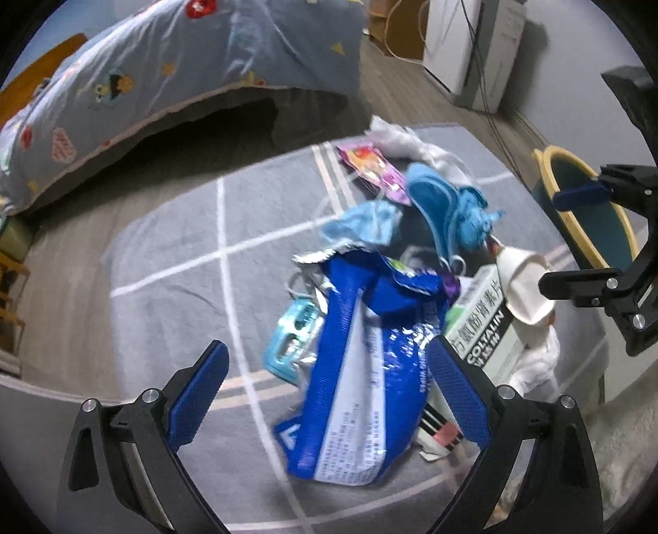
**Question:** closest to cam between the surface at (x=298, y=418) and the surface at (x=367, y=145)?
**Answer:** The surface at (x=298, y=418).

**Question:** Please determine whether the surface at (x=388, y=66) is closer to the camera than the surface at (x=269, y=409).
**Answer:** No.

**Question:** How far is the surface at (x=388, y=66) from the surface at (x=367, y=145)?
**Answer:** 1.150 m.

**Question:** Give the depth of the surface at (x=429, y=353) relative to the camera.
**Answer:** 0.109 m.

